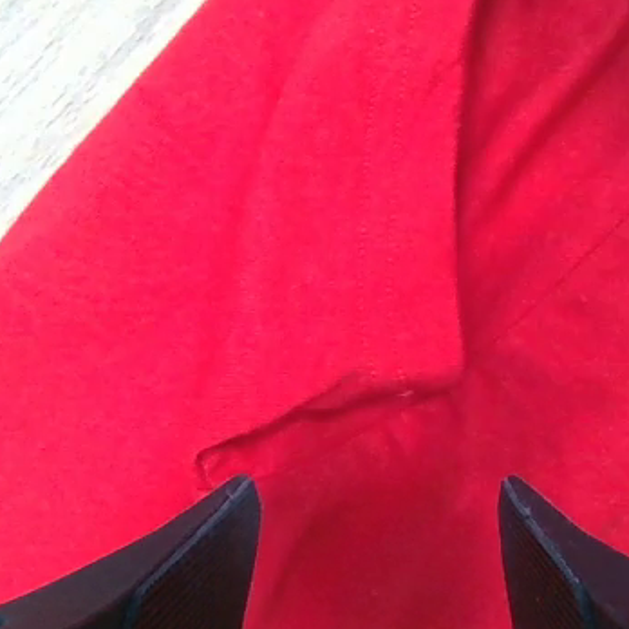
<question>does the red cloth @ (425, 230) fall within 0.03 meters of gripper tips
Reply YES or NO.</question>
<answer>NO</answer>
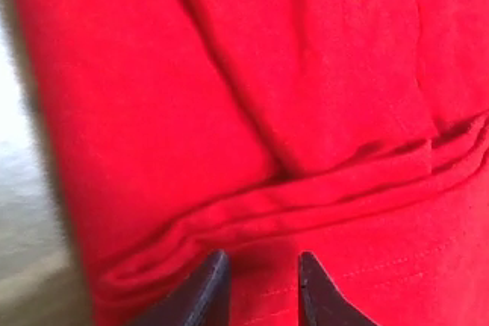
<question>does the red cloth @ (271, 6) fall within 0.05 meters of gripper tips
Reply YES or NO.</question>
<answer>NO</answer>
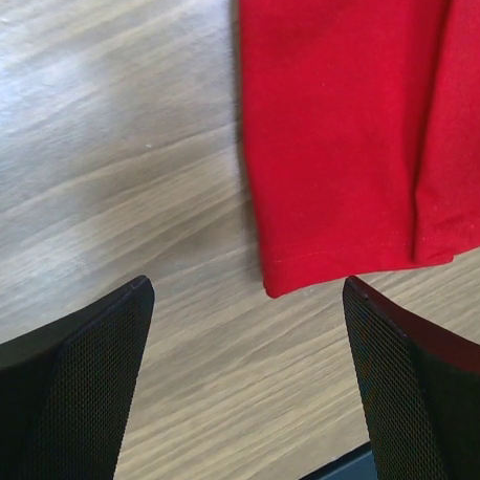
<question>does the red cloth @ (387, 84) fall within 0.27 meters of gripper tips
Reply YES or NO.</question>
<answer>YES</answer>
